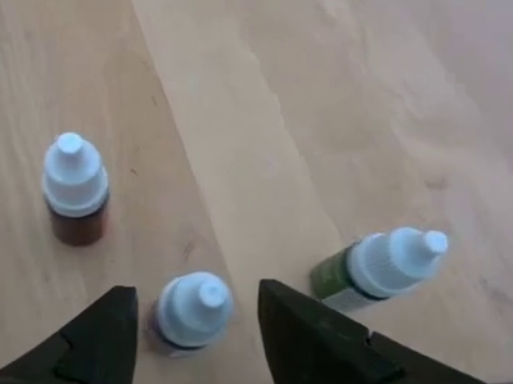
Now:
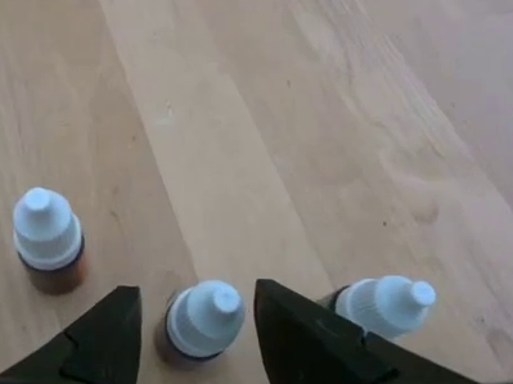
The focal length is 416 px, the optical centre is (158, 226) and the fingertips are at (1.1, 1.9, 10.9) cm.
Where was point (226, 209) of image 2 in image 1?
[243, 170]
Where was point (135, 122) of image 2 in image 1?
[155, 85]
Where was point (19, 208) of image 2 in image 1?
[52, 151]
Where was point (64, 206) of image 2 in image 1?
[93, 152]
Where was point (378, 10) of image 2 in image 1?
out of view
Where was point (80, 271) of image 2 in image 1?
[102, 224]
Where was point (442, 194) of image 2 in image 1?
[454, 162]
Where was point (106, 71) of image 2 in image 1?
[126, 36]
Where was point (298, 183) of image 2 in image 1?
[312, 146]
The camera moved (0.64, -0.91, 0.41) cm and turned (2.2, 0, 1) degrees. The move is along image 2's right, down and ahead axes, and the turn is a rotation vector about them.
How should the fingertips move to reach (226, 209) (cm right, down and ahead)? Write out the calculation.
Same point in image 1: (243, 170)
Lens distortion: small
Corrected for the turn = (243, 170) rotated by (-2.2, 0, -1) degrees = (242, 185)
Parallax in y = 185 - 209 = -24 px
Pixels from centre = 185 - 226 = -41 px
Depth = (focal length * move down - pixels from centre * move ahead) / parallax = (416 * (-0.91) - (-41) * 0.41) / (-24) = (-378.56 - (-16.81)) / (-24) = -361.75 / (-24) = 15.1 cm
Right of the camera = (x - centre x) * depth / focal length = (226 - 158) * 15.1 / 416 = 2.5 cm
Down from the camera = (y - centre y) * depth / focal length = (209 - 226) * 15.1 / 416 = -0.6 cm
Offset = (right, down, depth) - fingertips = (2.5, -0.6, 15.1) - (1.1, 1.9, 10.9) = (1.4, -2.5, 4.2) cm
Would the fingertips close on that exact spot? no
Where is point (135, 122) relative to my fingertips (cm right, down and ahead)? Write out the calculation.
Same point in image 1: (155, 85)
Lens distortion: small
Corrected for the turn = (155, 85) rotated by (-2.2, 0, -1) degrees = (153, 103)
Parallax in y = 103 - 122 = -19 px
Pixels from centre = 103 - 226 = -123 px
Depth = (focal length * move down - pixels from centre * move ahead) / parallax = (416 * (-0.91) - (-123) * 0.41) / (-19) = (-378.56 - (-50.43)) / (-19) = -328.13 / (-19) = 17.3 cm
Right of the camera = (x - centre x) * depth / focal length = (135 - 158) * 17.3 / 416 = -1.0 cm
Down from the camera = (y - centre y) * depth / focal length = (122 - 226) * 17.3 / 416 = -4.3 cm
Offset = (right, down, depth) - fingertips = (-1.0, -4.3, 17.3) - (1.1, 1.9, 10.9) = (-2.1, -6.2, 6.4) cm
Would the fingertips close on that exact spot? no
